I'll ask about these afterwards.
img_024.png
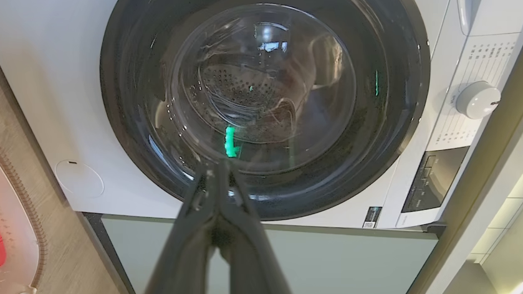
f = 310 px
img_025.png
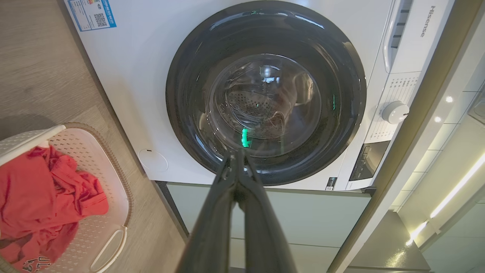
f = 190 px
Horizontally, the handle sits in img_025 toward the left.
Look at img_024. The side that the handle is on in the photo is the left.
